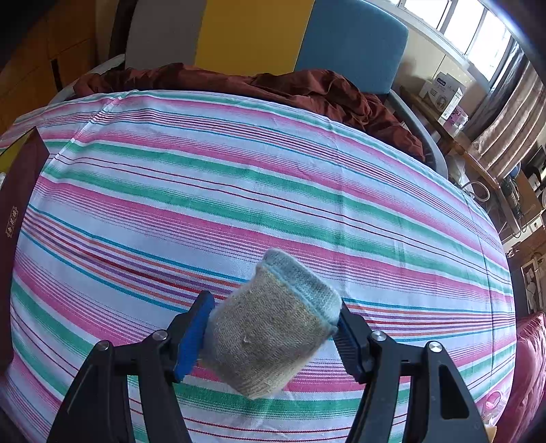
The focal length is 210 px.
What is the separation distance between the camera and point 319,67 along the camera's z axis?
0.55m

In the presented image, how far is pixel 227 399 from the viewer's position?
101 millimetres

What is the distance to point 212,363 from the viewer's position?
0.291 feet

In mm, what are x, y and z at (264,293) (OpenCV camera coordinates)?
(-2, 25, 94)

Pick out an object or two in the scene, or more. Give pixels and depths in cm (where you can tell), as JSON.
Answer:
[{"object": "pink cushion", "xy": [526, 358]}, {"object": "striped bedsheet", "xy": [239, 191], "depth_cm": 17.7}, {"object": "light blue cuff", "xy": [302, 287], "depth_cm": 9.3}, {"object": "crumpled dark red blanket", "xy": [273, 89], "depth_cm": 35.5}]

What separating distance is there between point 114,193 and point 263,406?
20.6 cm

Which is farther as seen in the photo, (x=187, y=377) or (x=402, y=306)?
(x=402, y=306)

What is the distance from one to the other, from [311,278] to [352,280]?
0.264 feet

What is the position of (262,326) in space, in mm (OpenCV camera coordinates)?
(-3, 39, 87)

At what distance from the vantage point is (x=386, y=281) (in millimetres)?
165

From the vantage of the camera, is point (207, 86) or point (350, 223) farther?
point (207, 86)

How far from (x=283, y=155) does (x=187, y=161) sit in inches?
3.90

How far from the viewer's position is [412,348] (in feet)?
0.22

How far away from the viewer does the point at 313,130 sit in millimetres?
248

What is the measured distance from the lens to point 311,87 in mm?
342

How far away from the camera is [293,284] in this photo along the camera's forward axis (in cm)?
9.4

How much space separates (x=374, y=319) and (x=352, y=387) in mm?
58

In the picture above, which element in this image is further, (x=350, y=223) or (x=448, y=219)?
(x=448, y=219)
